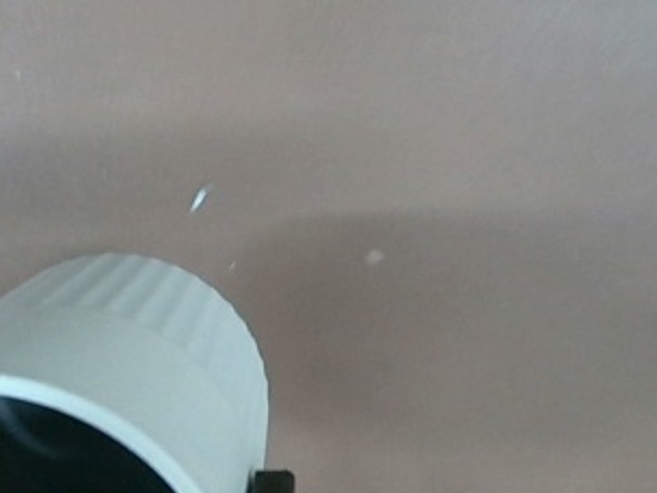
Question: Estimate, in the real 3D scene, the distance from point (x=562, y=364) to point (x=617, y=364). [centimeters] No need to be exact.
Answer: 2 cm.

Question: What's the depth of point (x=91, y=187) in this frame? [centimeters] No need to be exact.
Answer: 28 cm.

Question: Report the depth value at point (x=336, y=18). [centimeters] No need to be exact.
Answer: 27 cm.

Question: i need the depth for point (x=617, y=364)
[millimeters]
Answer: 284 mm.

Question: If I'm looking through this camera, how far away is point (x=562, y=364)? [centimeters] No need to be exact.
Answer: 29 cm.

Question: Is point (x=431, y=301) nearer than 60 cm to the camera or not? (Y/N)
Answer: Y.

